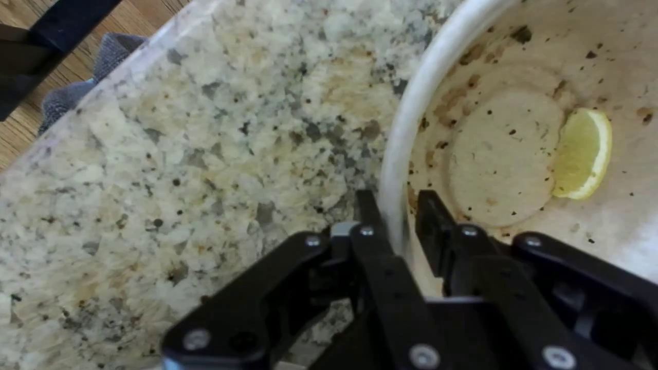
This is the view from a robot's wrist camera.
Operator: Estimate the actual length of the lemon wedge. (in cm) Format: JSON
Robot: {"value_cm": 4.7}
